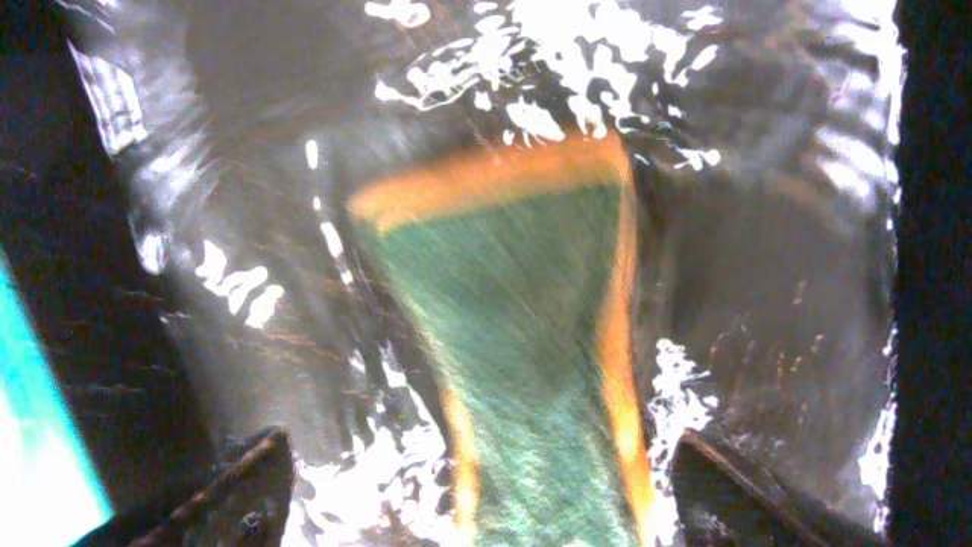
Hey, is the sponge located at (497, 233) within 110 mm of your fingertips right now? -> Yep.
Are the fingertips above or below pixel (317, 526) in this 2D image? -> Above.
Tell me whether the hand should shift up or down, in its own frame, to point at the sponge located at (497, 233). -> Up.
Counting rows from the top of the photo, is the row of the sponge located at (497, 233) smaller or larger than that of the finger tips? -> Smaller.
